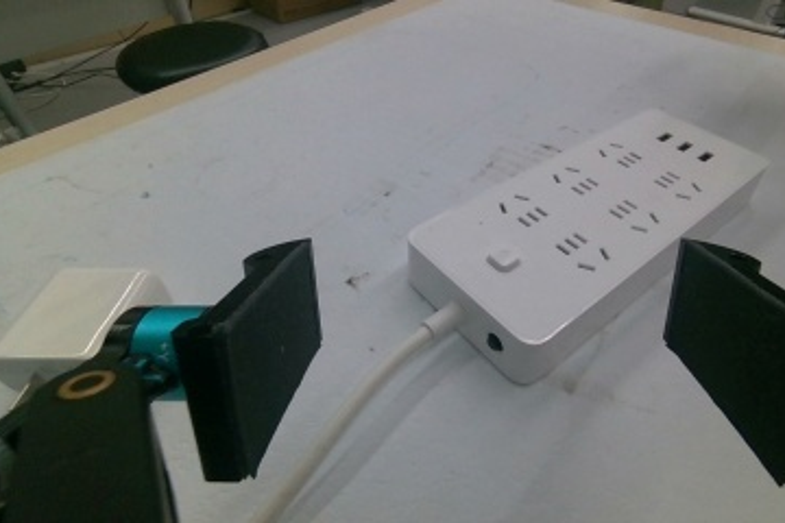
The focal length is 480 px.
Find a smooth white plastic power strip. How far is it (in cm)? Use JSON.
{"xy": [552, 249], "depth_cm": 22.5}
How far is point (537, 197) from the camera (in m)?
0.252
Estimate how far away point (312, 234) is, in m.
0.272
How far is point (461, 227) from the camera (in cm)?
23.4
